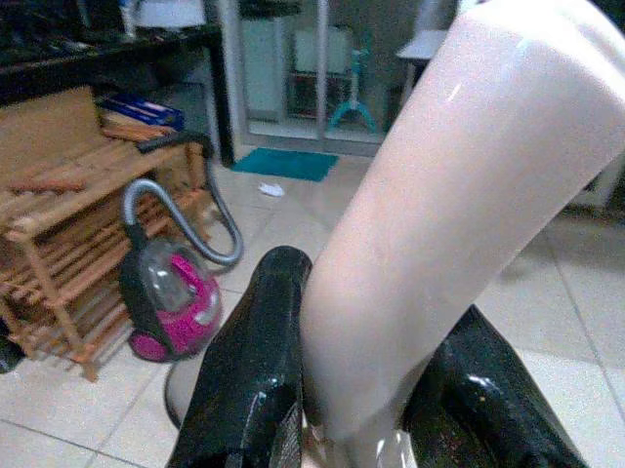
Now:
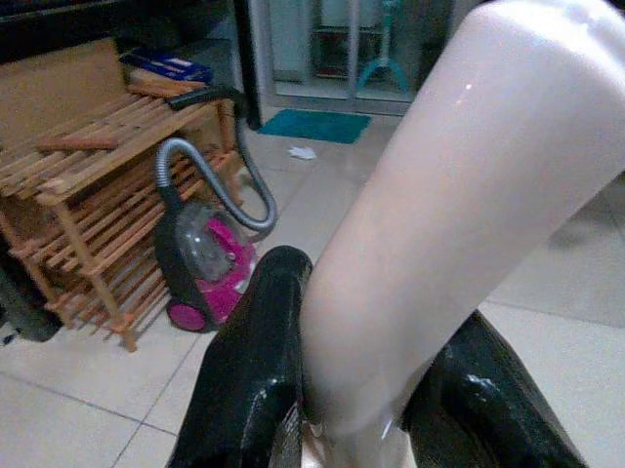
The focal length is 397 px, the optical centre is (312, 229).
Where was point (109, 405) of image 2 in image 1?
[66, 435]
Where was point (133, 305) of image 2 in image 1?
[96, 336]
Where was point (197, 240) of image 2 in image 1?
[160, 274]
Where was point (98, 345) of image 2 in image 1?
[59, 375]
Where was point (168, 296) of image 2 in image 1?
[130, 328]
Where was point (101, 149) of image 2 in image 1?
[71, 189]
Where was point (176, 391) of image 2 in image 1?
[133, 420]
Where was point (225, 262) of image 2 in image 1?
[186, 295]
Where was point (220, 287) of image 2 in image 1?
[181, 318]
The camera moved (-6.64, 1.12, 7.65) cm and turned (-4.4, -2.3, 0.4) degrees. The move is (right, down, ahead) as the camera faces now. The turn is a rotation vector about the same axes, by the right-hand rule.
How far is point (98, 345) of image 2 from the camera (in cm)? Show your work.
In image 1: (59, 375)
Lens distortion: small
With the camera's turn undone = (59, 375) rotated by (4.4, 2.3, -0.4) degrees = (88, 340)
Disparity in x = 88 - 98 = -10 px
Pixels from centre = 88 - 312 = -224 px
Depth = (focal length * move right - pixels from centre * move ahead) / disparity = (397 * (-6.64) - (-224) * 7.65) / (-10) = (-2636.08 - (-1713.6)) / (-10) = -922.48 / (-10) = 92.2 cm
